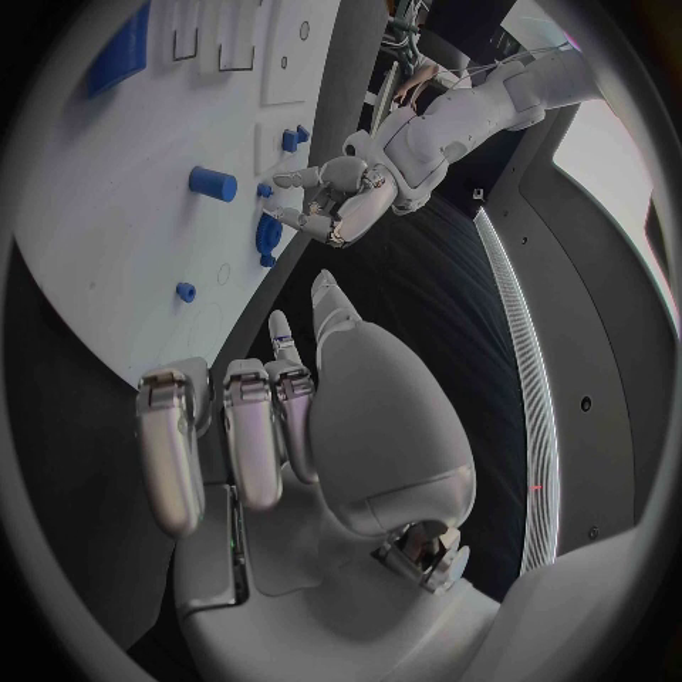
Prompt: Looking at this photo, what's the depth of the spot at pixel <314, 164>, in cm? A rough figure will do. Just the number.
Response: 35

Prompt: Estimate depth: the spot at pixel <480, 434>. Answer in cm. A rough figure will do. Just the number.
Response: 78

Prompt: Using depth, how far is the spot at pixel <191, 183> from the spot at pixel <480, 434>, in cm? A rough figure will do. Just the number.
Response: 120

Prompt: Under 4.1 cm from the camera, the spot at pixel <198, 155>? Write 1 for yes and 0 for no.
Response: 0

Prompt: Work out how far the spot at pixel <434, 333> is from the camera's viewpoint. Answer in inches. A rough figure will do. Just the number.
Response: 38

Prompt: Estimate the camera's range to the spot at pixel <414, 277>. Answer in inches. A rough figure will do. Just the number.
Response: 44

